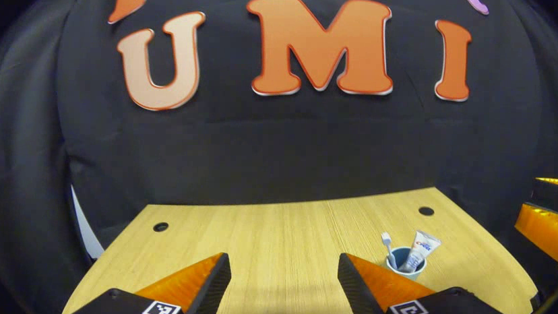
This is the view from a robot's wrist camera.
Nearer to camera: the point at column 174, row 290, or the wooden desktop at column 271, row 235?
the point at column 174, row 290

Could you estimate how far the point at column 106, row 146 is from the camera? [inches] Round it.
around 18 in

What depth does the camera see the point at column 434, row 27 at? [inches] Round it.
around 13 in

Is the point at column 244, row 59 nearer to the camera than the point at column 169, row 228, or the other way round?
the point at column 244, row 59

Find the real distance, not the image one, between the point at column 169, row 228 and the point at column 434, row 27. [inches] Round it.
around 34 in

